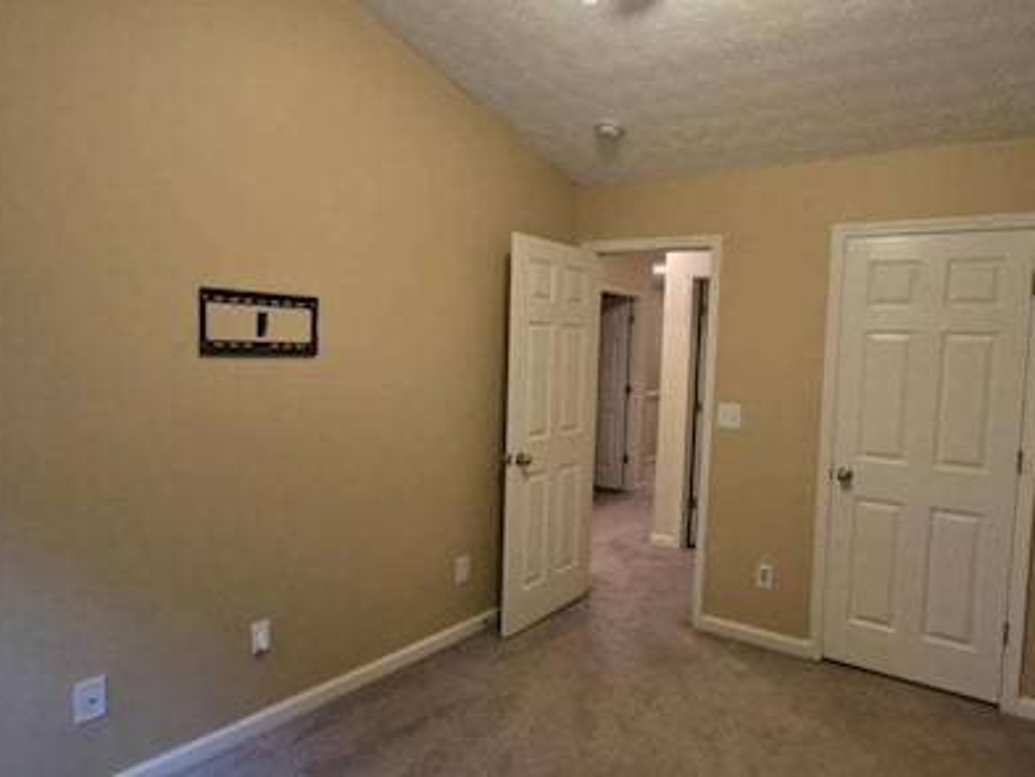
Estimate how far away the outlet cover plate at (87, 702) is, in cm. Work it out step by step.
Edges: (89, 677), (89, 723)
Actual size: about 13.2 cm
Size in pixels = 723 - 677 = 46 px
Focal length: about 690 px
Depth = focal length * actual size / size in pixels = 690 * 13.2 / 46 = 198.0 cm
